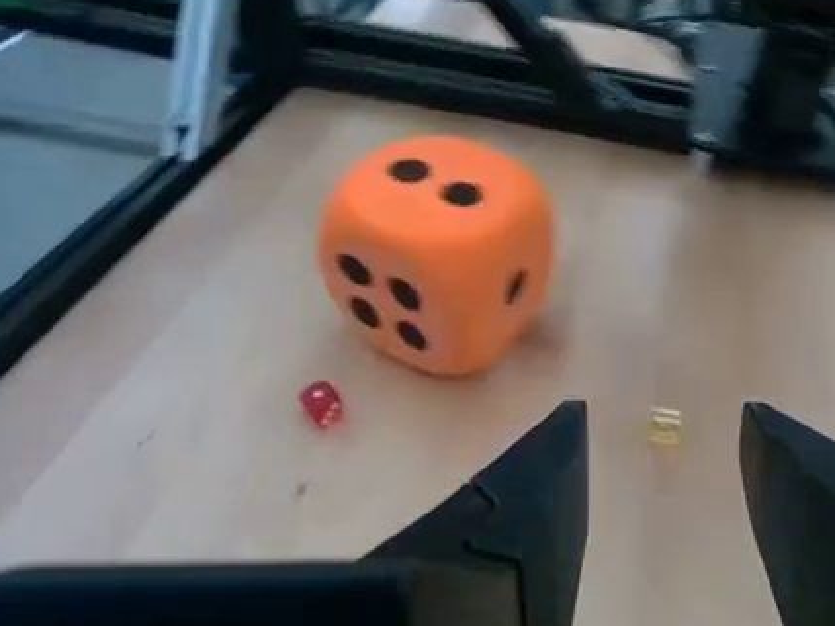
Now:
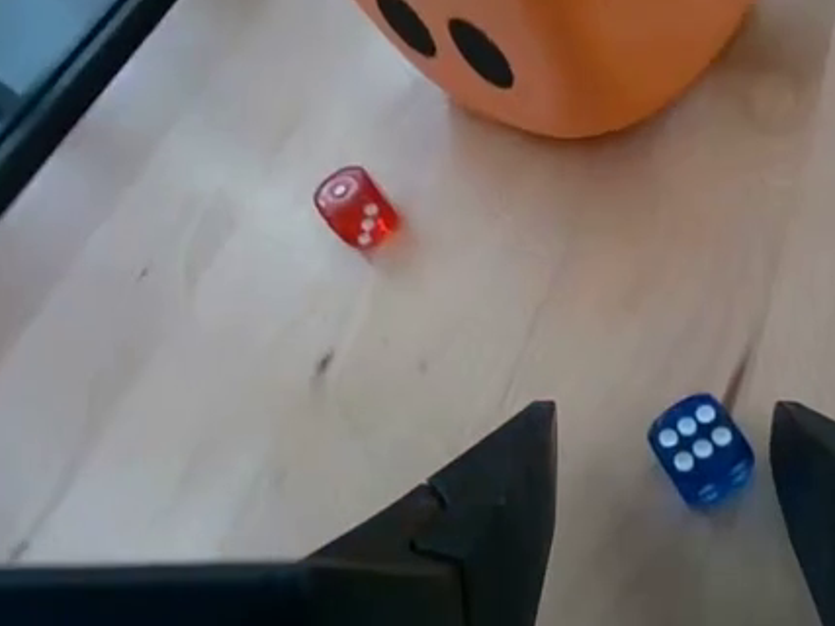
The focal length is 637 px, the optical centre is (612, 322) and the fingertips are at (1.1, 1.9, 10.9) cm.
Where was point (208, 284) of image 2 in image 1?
[206, 445]
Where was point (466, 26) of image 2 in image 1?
[401, 314]
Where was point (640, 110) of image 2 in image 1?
[482, 364]
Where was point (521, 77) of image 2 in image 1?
[429, 345]
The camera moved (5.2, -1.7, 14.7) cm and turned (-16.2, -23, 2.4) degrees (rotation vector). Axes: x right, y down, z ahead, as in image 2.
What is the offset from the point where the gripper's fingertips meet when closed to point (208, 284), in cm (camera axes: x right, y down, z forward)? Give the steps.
In image 1: (206, 445)
Lens distortion: small
Without the rotation = (206, 445) rotated by (16.2, 23, -2.4) degrees = (510, 266)
Shift in x = 510 - 208 = 302 px
Pixels from centre = 510 - 612 = -102 px
Depth = (focal length * move right - pixels from centre * move ahead) / shift = (637 * 5.2 - (-102) * 14.7) / 302 = (3312.4 - (-1499.4)) / 302 = 4811.8 / 302 = 15.9 cm
Right of the camera = (x - centre x) * depth / focal length = (208 - 612) * 15.9 / 637 = -10.1 cm
Down from the camera = (y - centre y) * depth / focal length = (284 - 322) * 15.9 / 637 = -0.9 cm
From the fingertips = (right, down, depth) - fingertips = (-10.1, -0.9, 15.9) - (1.1, 1.9, 10.9) = (-11.2, -2.8, 5.0) cm
Would closing now pinch that exact spot? no
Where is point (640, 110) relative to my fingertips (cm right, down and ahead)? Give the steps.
In image 1: (482, 364)
Lens distortion: small
Without the rotation = (482, 364) rotated by (16.2, 23, -2.4) degrees = (741, 179)
Shift in x = 741 - 640 = 101 px
Pixels from centre = 741 - 612 = 129 px
Depth = (focal length * move right - pixels from centre * move ahead) / shift = (637 * 5.2 - 129 * 14.7) / 101 = (3312.4 - 1896.3) / 101 = 1416.1 / 101 = 14.0 cm
Right of the camera = (x - centre x) * depth / focal length = (640 - 612) * 14.0 / 637 = 0.6 cm
Down from the camera = (y - centre y) * depth / focal length = (110 - 322) * 14.0 / 637 = -4.7 cm
From the fingertips = (right, down, depth) - fingertips = (0.6, -4.7, 14.0) - (1.1, 1.9, 10.9) = (-0.5, -6.6, 3.1) cm
Would closing now pinch that exact spot? no
